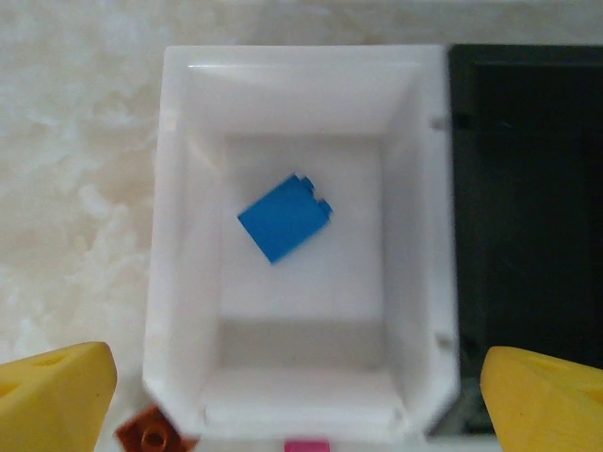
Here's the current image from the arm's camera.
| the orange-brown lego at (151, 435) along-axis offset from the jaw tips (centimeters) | 6 |
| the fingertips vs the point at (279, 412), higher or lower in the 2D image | higher |
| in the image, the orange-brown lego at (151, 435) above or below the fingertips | below |
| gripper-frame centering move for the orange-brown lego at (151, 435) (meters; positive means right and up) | [-0.08, -0.11] |
